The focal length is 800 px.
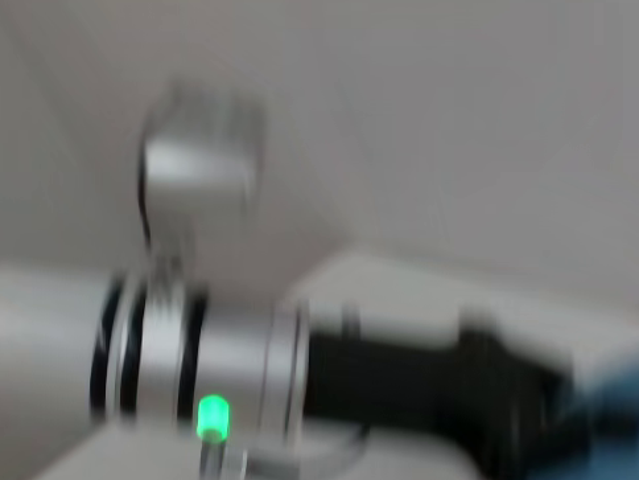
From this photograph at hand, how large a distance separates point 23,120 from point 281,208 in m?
0.455

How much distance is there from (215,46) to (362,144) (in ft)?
0.640

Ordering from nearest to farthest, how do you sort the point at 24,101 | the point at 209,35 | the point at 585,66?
the point at 585,66
the point at 209,35
the point at 24,101

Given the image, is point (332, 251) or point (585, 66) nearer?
point (585, 66)

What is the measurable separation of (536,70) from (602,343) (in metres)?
0.213

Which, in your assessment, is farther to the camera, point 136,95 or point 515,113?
point 136,95

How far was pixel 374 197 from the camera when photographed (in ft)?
2.512

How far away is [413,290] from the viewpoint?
78.3 centimetres

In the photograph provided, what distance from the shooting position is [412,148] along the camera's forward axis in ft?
2.223

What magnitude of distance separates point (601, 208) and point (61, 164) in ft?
2.812

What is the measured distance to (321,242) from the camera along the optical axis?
892mm

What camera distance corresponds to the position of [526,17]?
0.510 meters

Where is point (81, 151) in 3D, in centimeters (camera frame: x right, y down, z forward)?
(-35.7, -13.3, 119.0)

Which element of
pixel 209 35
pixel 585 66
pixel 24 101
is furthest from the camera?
pixel 24 101

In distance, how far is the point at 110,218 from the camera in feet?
4.123

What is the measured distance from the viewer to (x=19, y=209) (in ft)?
3.770

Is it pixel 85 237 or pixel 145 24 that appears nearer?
pixel 145 24

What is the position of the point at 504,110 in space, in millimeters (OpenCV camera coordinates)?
(131, -92, 573)

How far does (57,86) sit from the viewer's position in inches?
43.28

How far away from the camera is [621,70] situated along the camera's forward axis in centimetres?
48.1

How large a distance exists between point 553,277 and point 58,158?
804 millimetres

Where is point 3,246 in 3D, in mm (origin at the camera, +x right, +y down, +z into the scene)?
(-454, 9, 1141)

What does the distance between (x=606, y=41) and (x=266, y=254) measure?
59.5 cm
